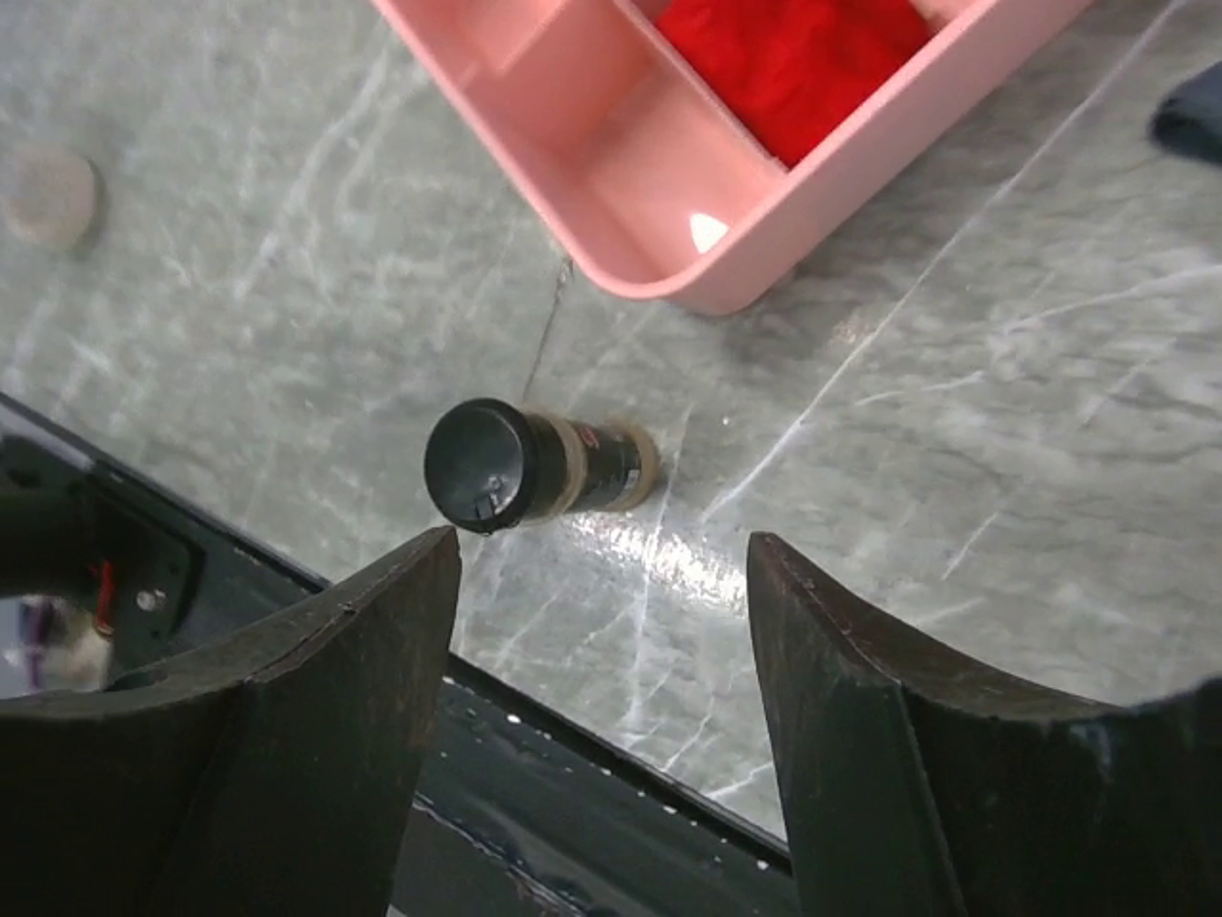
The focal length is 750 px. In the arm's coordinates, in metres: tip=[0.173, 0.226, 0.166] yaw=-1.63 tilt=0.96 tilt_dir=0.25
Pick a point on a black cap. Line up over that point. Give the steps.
Black cap: pixel (482, 453)
Going straight down, the gripper lands at: (783, 509)
Gap right in the picture ≈ -0.064 m
Gap up in the picture ≈ 0.020 m
Picture right, in the arm's axes = (cos(yaw), sin(yaw)) = (cos(-1.63), sin(-1.63)) = (-0.059, -0.998)
Picture up, in the arm's axes = (-sin(yaw), cos(yaw)) = (0.998, -0.059)
Move = gap right × picture right + gap up × picture up = -0.064 × (-0.059, -0.998) + 0.020 × (0.998, -0.059) = (0.024, 0.063) m
Goal = tip + move = (0.173, 0.226) + (0.024, 0.063) = (0.197, 0.289) m
Length of the move = √(0.024² + 0.063²) = 0.067 m
Lined up before moving (within 0.02 m)? 0.067 ≥ 0.02, so no
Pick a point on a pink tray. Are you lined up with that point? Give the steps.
Pink tray: pixel (663, 199)
Going straight down, the gripper lands at: (783, 509)
Gap right in the picture ≈ -0.048 m
Gap up in the picture ≈ 0.128 m
Picture right, in the arm's axes = (cos(yaw), sin(yaw)) = (cos(-1.63), sin(-1.63)) = (-0.059, -0.998)
Picture up, in the arm's axes = (-sin(yaw), cos(yaw)) = (0.998, -0.059)
Move = gap right × picture right + gap up × picture up = -0.048 × (-0.059, -0.998) + 0.128 × (0.998, -0.059) = (0.131, 0.040) m
Goal = tip + move = (0.173, 0.226) + (0.131, 0.040) = (0.304, 0.266) m
Length of the move = √(0.131² + 0.040²) = 0.137 m
Lined up (within 0.02 m)? 0.137 ≥ 0.02, so no
